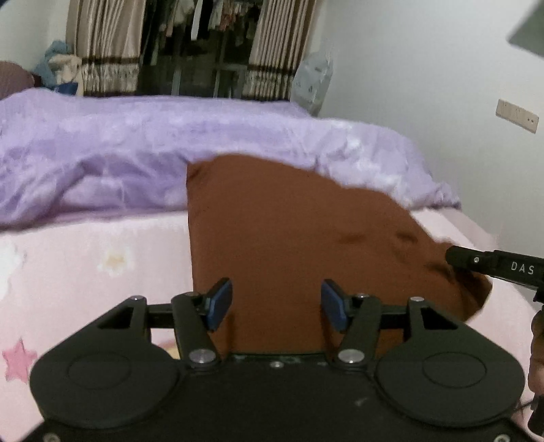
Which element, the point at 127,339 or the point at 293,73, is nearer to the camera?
the point at 127,339

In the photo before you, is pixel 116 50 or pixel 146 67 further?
pixel 146 67

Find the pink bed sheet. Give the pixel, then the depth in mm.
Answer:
(84, 272), 249 mm

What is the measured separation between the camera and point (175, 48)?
97.24 inches

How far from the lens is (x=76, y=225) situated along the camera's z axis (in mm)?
315

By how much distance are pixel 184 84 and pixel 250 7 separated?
1.460 metres

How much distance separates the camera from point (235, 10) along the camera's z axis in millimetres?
2115

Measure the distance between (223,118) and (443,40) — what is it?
1.468 metres

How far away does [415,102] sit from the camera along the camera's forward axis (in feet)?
4.348

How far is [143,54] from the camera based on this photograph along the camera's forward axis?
7.397 ft

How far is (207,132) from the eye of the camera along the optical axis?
0.557m

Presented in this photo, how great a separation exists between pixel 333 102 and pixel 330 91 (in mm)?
130

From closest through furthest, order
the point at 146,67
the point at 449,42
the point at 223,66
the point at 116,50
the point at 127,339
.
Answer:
the point at 127,339, the point at 449,42, the point at 116,50, the point at 146,67, the point at 223,66

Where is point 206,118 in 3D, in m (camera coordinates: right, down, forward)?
(-0.190, -0.268, 0.608)

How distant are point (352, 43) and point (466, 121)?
132.7 cm

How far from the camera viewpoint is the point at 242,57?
288.1 centimetres

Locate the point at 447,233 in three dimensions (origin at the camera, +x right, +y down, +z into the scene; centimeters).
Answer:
(40.1, 3.2, 50.4)

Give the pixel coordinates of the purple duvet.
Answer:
[136,142]

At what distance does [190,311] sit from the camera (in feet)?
0.281
